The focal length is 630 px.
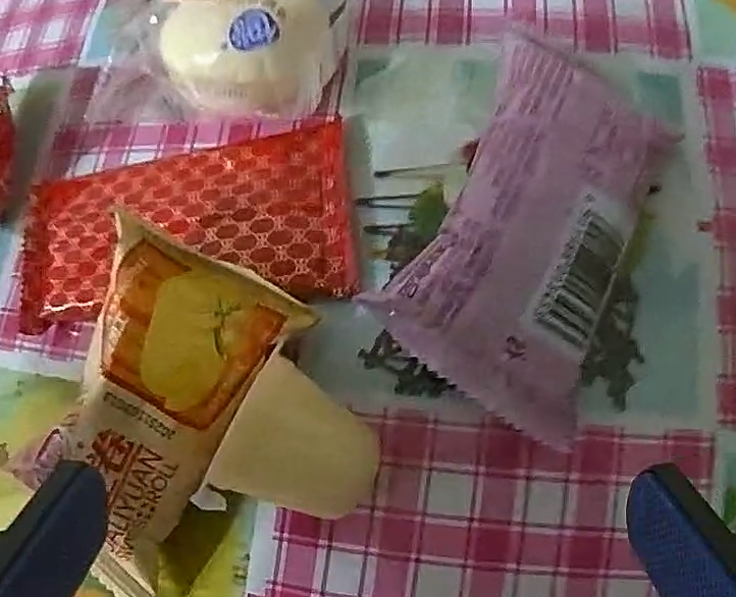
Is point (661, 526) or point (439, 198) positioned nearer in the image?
point (661, 526)

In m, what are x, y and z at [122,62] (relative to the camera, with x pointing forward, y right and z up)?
(0.232, -0.101, 0.097)

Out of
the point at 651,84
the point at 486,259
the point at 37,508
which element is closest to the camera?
the point at 37,508

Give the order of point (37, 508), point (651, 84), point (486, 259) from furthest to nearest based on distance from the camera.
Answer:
point (651, 84) → point (486, 259) → point (37, 508)

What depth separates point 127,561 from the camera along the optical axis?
0.496 ft

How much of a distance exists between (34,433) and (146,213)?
0.09 m

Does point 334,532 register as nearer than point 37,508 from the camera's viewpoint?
No

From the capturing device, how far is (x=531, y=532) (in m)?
0.16

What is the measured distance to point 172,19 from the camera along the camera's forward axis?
6.89 inches

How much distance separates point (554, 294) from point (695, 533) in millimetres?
71

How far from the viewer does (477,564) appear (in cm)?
15.7

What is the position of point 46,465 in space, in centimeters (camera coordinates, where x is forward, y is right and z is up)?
(14.4, -8.3, -4.4)

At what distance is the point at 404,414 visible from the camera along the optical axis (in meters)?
0.17

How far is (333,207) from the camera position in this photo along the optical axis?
19.1cm

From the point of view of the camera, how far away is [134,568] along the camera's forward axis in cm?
15.3

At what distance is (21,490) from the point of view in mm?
187

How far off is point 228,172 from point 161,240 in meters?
0.04

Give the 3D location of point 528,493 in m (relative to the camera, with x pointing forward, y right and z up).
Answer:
(0.160, 0.043, -0.053)

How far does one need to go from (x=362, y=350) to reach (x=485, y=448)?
0.04m

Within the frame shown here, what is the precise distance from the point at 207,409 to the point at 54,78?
17.8cm

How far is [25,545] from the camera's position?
0.08m

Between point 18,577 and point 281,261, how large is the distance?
12.6 centimetres

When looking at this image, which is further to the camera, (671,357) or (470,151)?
(470,151)
